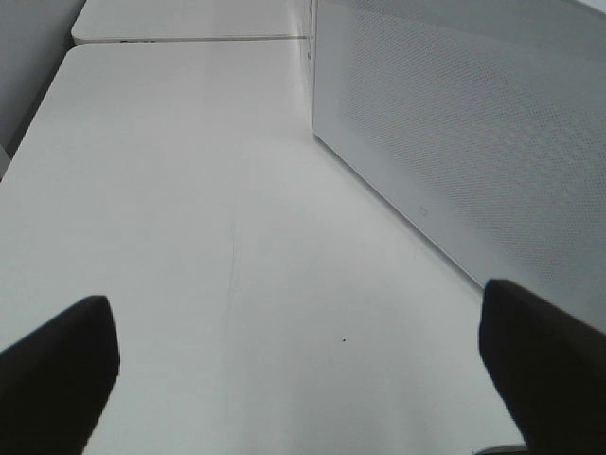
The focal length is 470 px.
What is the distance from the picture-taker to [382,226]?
465 millimetres

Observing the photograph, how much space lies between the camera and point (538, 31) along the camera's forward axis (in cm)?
27.4

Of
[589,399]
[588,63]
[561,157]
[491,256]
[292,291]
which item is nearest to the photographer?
[589,399]

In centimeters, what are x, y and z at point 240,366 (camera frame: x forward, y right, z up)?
(37.0, -4.7, -12.6)

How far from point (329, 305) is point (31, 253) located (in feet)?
0.93

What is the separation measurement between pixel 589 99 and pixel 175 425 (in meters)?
0.34

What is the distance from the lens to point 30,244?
17.68 inches

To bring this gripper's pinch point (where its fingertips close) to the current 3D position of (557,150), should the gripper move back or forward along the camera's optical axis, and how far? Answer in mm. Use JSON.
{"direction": "forward", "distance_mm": 174}

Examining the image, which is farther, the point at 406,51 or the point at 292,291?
the point at 292,291

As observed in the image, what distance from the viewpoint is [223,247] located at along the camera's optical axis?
0.45m

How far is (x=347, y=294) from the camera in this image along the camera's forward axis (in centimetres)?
41.3

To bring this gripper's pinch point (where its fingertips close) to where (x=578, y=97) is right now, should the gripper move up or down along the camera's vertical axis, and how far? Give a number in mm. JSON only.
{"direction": "up", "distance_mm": 94}

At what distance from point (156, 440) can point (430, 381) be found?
0.677ft

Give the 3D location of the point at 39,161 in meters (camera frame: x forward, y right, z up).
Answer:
(0.525, -0.291, 0.050)

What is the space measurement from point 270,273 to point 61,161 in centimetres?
28.1

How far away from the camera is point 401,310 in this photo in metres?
0.40

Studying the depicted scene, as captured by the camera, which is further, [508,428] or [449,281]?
[449,281]

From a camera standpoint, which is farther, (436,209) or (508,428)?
(436,209)

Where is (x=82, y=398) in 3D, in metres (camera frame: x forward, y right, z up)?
(0.104, -0.048, -0.042)

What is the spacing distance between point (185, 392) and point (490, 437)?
0.737 ft

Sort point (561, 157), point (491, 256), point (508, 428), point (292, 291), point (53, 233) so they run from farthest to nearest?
point (53, 233), point (292, 291), point (491, 256), point (508, 428), point (561, 157)

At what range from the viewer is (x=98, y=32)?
710 mm

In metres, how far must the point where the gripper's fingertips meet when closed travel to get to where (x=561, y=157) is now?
0.24

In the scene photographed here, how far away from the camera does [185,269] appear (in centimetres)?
43.0

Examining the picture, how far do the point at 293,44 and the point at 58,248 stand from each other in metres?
0.43

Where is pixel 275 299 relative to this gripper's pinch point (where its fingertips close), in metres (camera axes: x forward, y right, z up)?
(0.289, -0.023, -0.049)

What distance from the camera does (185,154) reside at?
53.4 centimetres
